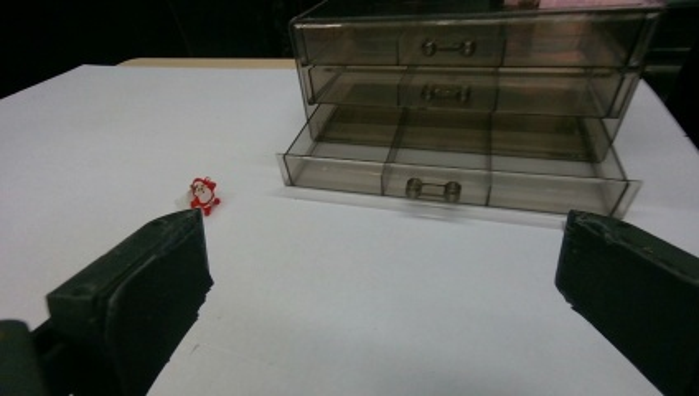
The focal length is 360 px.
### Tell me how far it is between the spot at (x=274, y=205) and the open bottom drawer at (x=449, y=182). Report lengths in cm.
about 13 cm

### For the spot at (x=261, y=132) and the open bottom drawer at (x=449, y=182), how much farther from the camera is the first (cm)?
about 13 cm

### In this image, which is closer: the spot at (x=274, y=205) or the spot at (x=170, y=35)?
the spot at (x=274, y=205)

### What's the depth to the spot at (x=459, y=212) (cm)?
about 24 cm

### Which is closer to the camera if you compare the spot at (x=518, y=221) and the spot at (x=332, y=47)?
the spot at (x=518, y=221)

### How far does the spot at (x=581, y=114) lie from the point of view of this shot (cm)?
about 24 cm

